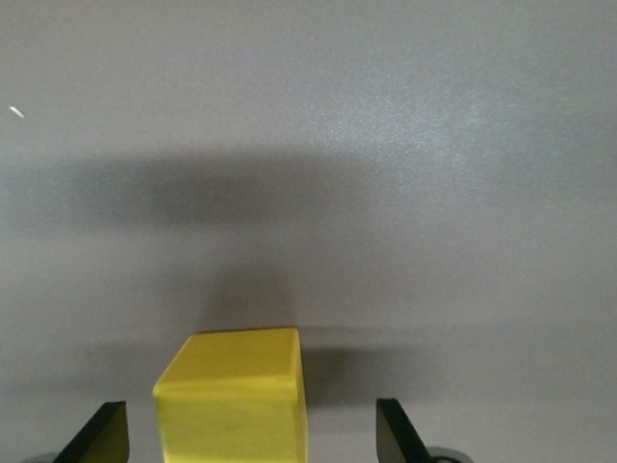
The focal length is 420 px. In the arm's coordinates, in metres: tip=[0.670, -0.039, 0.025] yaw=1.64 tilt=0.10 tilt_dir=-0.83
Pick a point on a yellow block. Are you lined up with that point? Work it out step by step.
Yellow block: pixel (229, 393)
Spot straight below the gripper: (252, 407)
Error right in the image ≈ -0.005 m
Error up in the image ≈ 0.014 m
Image right, in the arm's axes = (cos(yaw), sin(yaw)) = (cos(1.64), sin(1.64)) = (-0.069, 0.998)
Image up, in the arm's axes = (-sin(yaw), cos(yaw)) = (-0.998, -0.069)
Move = error right * image right + error up * image up = -0.005 * (-0.069, 0.998) + 0.014 * (-0.998, -0.069) = (-0.014, -0.006) m
New position = tip + move = (0.670, -0.039) + (-0.014, -0.006) = (0.656, -0.045) m
Distance to move = sqrt((-0.014)^2 + (-0.006)^2) = 0.015 m
Lined up (within 0.02 m)? 0.015 < 0.02, so yes
